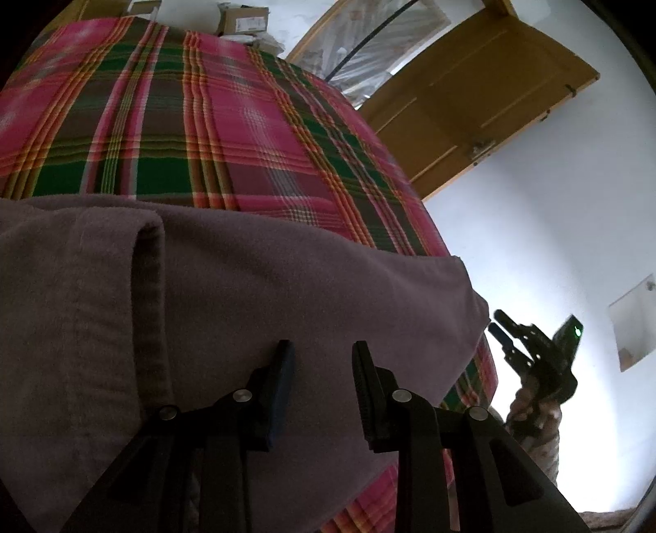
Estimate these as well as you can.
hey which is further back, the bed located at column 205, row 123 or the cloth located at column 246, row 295 bed
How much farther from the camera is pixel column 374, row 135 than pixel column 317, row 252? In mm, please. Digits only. 318
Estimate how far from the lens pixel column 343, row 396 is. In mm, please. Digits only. 129
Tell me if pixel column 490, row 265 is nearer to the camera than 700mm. no
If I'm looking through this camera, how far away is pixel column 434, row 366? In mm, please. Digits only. 191
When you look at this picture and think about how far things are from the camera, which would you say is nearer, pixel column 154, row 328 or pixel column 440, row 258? pixel column 154, row 328
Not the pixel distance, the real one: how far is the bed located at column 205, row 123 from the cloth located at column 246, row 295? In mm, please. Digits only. 169
